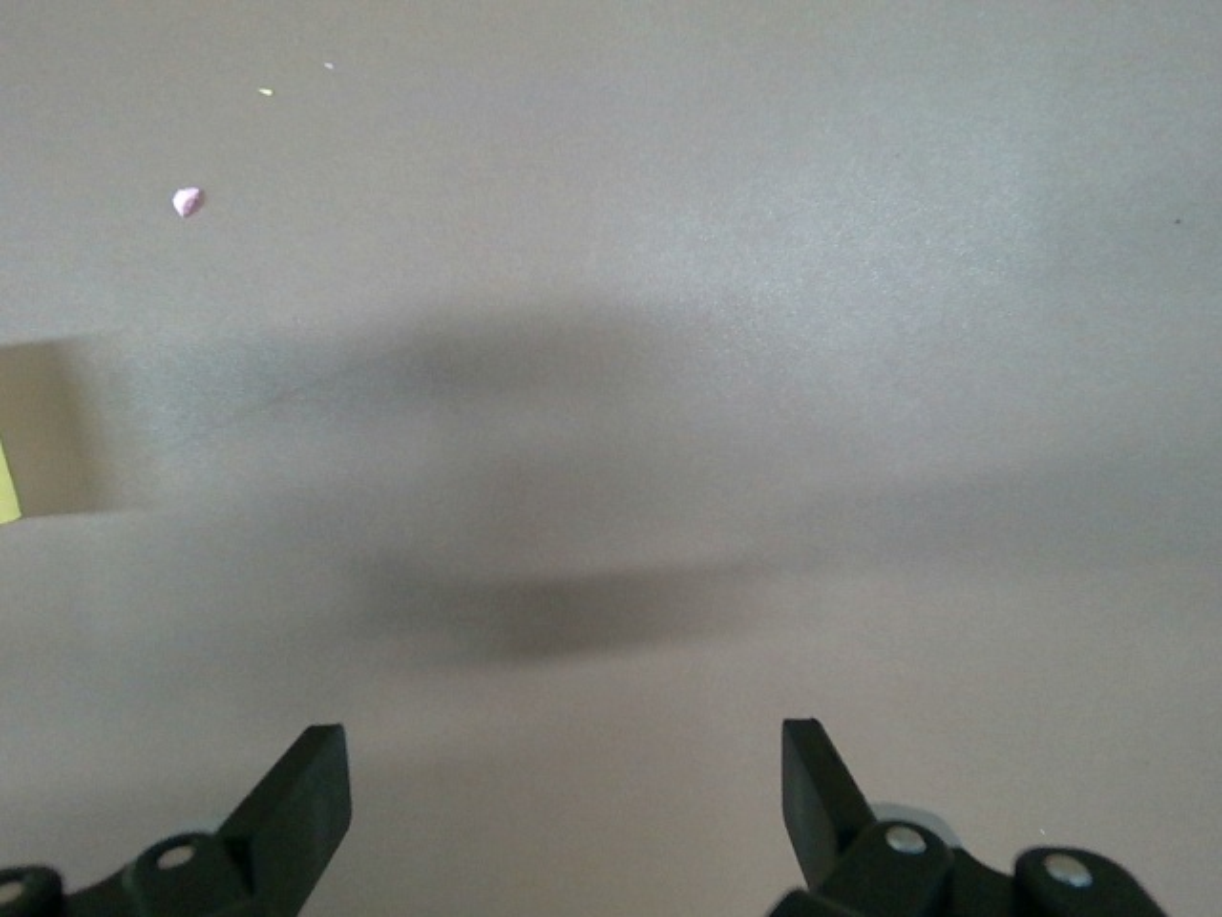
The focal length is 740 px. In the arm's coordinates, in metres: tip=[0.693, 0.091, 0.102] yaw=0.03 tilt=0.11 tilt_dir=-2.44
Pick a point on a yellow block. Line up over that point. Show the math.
Yellow block: pixel (10, 511)
Spot straight below the gripper: (606, 574)
Offset right in the image ~ -0.223 m
Offset up in the image ~ 0.024 m
Image right, in the arm's axes = (cos(yaw), sin(yaw)) = (cos(0.03), sin(0.03)) = (1.000, 0.030)
Image up, in the arm's axes = (-sin(yaw), cos(yaw)) = (-0.030, 1.000)
Move = offset right * image right + offset up * image up = -0.223 * (1.000, 0.030) + 0.024 * (-0.030, 1.000) = (-0.224, 0.017) m
New position = tip + move = (0.693, 0.091) + (-0.224, 0.017) = (0.469, 0.108) m
Distance to move = sqrt((-0.224)**2 + 0.017**2) = 0.225 m
Already lined up (within 0.02 m)? 0.225 >= 0.02, so no
